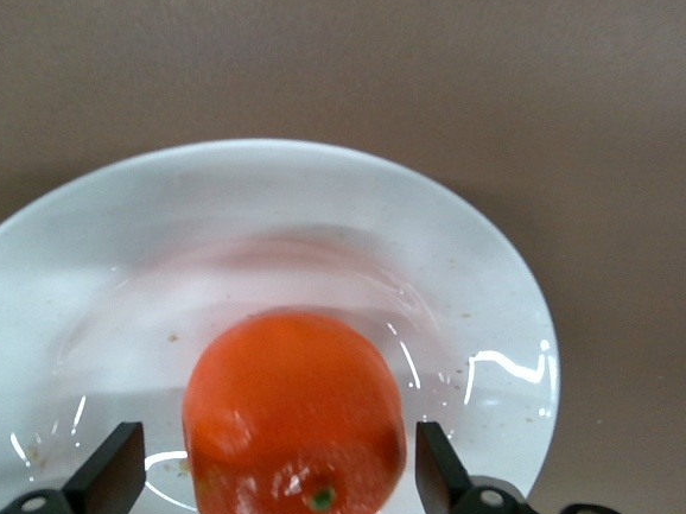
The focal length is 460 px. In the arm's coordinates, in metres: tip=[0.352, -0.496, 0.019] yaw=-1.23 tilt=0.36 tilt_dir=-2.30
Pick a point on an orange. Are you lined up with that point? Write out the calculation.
Orange: at (294, 424)
Where the gripper would land: (281, 431)
Error right in the picture ≈ 0.002 m
Error up in the picture ≈ 0.027 m
Picture right, in the arm's axes = (cos(yaw), sin(yaw)) = (cos(-1.23), sin(-1.23)) = (0.334, -0.942)
Picture up, in the arm's axes = (-sin(yaw), cos(yaw)) = (0.942, 0.334)
Move = error right × picture right + error up × picture up = 0.002 × (0.334, -0.942) + 0.027 × (0.942, 0.334) = (0.026, 0.007) m
Goal = tip + move = (0.352, -0.496) + (0.026, 0.007) = (0.378, -0.489) m
Length of the move = √(0.026² + 0.007²) = 0.027 m
Lined up (within 0.02 m)? 0.027 ≥ 0.02, so no
